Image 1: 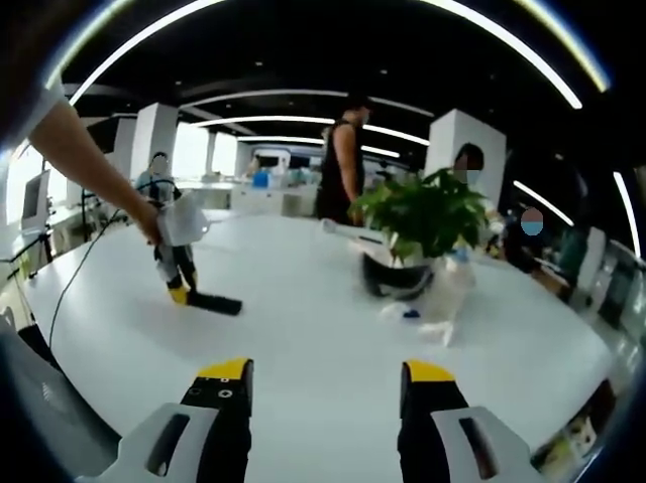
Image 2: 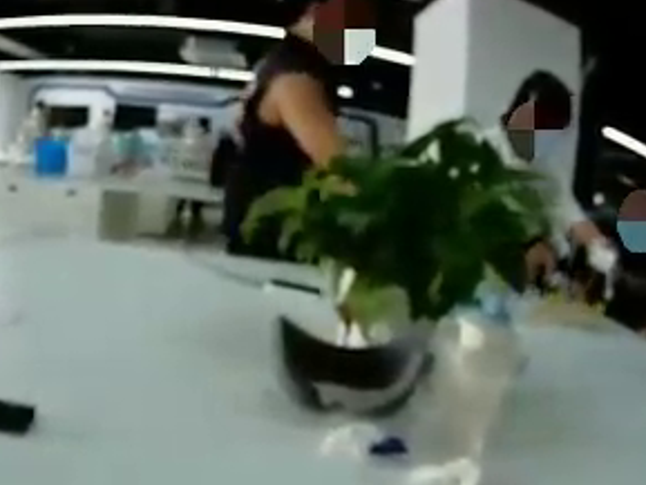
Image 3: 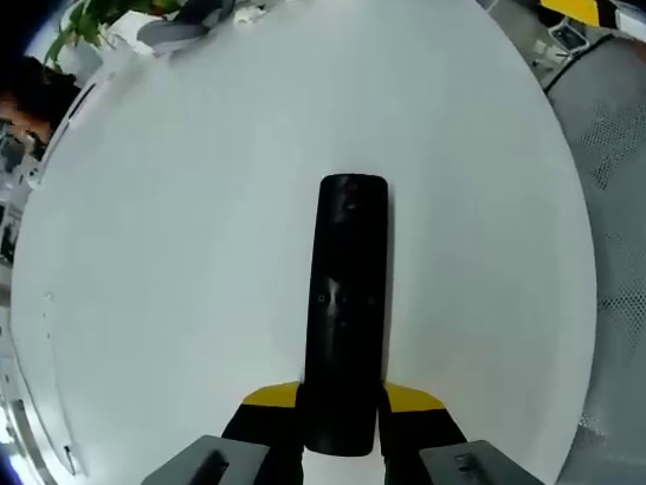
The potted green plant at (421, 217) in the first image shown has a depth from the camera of 45cm.
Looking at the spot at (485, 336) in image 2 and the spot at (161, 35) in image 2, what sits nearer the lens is the spot at (485, 336) in image 2.
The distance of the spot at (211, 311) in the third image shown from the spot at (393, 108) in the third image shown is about 18cm.
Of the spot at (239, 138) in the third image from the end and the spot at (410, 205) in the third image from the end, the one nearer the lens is the spot at (410, 205) in the third image from the end.
